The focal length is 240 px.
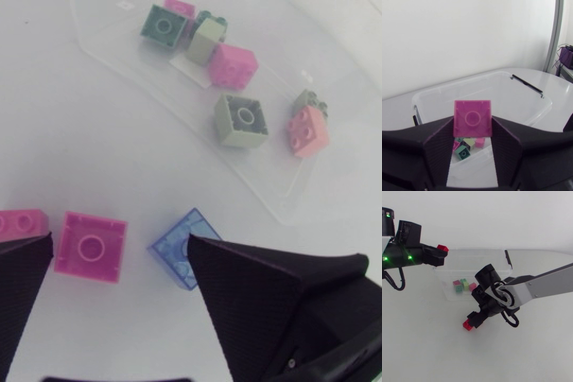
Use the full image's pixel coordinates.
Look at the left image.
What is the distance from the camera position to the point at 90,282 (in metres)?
0.12

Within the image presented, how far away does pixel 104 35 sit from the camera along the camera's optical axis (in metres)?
0.17

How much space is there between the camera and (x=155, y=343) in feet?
0.40

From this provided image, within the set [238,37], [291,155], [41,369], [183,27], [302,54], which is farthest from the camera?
[302,54]

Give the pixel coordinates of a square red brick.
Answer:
(90,247)

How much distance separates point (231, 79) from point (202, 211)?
0.364ft

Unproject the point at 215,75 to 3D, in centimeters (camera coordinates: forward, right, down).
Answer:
(18.2, 2.4, -9.2)

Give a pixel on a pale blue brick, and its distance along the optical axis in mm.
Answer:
(183,246), 121 mm

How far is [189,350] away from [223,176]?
0.380 feet

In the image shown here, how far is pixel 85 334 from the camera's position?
0.11 metres

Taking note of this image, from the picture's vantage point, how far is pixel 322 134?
0.561ft

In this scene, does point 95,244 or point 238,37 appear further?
point 238,37

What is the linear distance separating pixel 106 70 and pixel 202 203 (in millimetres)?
123

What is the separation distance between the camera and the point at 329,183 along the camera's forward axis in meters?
0.21

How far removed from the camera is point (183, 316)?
0.13 metres

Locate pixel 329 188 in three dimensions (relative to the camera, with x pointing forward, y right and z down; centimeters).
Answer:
(20.6, 13.6, -0.1)

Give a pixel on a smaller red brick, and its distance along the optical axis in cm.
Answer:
(17,224), 9.5 cm

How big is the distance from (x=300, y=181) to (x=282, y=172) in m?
0.02

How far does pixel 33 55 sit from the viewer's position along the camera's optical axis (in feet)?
0.48

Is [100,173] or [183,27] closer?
[100,173]
